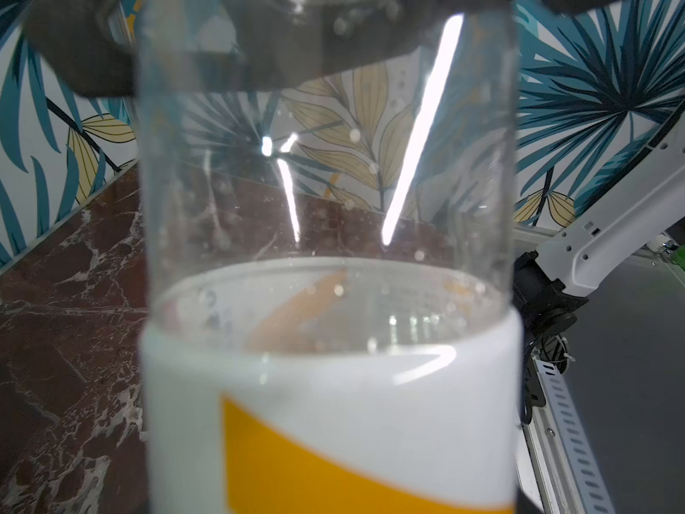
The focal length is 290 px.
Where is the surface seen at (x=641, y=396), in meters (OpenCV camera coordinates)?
(0.458, 0.200, 0.455)

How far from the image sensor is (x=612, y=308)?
1.867 feet

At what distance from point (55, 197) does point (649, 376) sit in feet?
3.42

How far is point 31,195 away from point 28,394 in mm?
315

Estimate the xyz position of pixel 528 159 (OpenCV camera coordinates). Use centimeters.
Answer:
(38.3, -18.8, 60.3)

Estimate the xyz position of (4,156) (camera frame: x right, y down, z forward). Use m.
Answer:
(-0.500, -0.140, 0.410)

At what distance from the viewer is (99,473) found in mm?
287

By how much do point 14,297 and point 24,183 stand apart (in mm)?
179

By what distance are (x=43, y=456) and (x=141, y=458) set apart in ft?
0.31

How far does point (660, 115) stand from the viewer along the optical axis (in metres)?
0.53

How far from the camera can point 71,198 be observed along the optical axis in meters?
0.52

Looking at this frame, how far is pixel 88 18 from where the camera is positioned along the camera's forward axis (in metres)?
0.07

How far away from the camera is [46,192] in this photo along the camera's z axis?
47.6 cm

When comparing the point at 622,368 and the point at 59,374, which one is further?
the point at 622,368

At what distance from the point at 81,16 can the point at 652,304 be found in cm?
87.6

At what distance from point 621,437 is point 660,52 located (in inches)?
21.98

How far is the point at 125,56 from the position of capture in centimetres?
7.2

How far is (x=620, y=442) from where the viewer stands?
405 millimetres

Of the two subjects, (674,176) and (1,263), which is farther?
(1,263)

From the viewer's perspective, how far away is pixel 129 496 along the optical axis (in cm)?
28.0

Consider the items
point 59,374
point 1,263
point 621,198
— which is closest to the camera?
point 621,198

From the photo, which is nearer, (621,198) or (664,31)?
(621,198)

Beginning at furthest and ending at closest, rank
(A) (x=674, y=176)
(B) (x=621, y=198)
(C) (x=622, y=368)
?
1. (C) (x=622, y=368)
2. (B) (x=621, y=198)
3. (A) (x=674, y=176)
